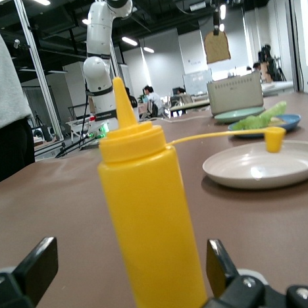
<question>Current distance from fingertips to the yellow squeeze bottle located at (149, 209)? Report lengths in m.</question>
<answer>About 0.041 m</answer>
